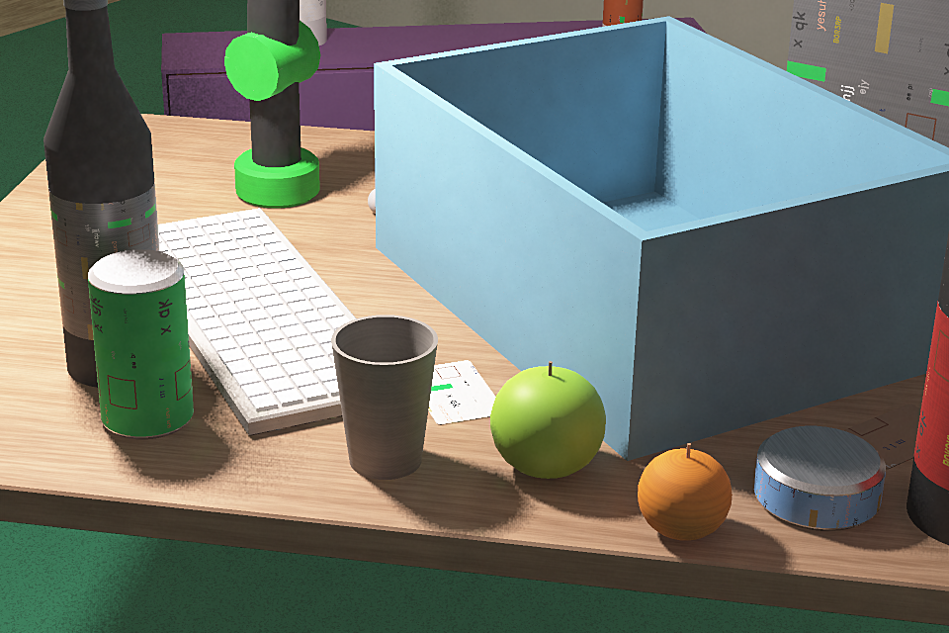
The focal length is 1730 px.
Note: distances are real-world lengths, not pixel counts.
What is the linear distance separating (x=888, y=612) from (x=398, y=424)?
34.1 cm

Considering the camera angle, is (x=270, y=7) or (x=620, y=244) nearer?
(x=620, y=244)

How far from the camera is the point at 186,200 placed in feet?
5.286

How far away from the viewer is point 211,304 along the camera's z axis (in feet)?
4.538

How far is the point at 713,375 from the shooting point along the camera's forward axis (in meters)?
1.221

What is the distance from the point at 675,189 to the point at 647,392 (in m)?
0.452

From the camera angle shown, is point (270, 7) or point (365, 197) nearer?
point (270, 7)

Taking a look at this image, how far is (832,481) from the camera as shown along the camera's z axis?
3.707ft

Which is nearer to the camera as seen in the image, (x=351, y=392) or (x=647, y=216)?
(x=351, y=392)

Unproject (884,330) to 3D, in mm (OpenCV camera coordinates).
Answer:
(306, 11, 1291)

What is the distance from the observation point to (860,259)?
4.091 feet

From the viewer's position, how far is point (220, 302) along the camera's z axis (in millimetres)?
1387

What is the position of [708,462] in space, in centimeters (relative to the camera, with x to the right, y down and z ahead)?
(15.0, 9.4, 111.1)

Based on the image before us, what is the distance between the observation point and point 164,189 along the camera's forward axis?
1633mm

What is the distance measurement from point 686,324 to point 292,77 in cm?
52.8

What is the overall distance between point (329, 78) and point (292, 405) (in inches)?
49.92

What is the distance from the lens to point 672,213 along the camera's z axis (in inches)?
62.83
